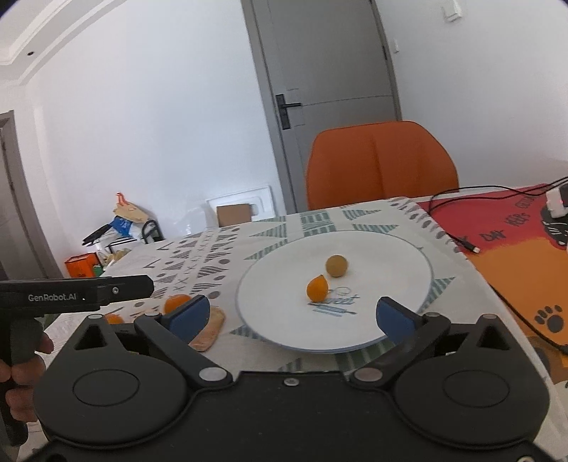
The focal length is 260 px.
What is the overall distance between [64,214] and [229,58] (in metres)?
2.014

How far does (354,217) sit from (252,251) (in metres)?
0.192

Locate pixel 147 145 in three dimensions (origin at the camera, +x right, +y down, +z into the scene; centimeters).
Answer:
(-103.0, -63.4, 161.4)

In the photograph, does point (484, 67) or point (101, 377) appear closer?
point (101, 377)

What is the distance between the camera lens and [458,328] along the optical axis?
74 mm

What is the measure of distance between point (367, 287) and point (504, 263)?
0.198 m

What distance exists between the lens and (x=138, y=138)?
1.590 m

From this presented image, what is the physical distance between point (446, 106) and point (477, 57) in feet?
1.184

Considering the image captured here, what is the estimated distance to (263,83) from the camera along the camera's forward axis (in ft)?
4.797

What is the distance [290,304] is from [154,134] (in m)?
1.791

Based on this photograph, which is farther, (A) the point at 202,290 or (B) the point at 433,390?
(A) the point at 202,290

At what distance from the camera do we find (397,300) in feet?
0.792

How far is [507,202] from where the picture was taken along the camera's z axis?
0.411 m

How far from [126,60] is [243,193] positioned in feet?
4.594

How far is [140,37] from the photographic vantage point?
127.8 cm

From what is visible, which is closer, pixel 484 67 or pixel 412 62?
pixel 484 67

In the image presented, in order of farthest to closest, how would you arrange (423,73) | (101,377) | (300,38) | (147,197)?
1. (147,197)
2. (300,38)
3. (423,73)
4. (101,377)

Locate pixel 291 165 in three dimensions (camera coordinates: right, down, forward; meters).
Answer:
(0.000, -0.446, 1.671)

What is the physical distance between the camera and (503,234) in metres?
0.322

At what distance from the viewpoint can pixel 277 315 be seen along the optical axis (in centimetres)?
26.7

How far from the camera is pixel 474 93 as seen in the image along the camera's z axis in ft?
2.367

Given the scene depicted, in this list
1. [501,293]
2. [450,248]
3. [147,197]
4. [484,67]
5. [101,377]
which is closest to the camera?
[101,377]

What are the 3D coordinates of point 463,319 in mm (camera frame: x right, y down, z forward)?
(165, 81, 206)
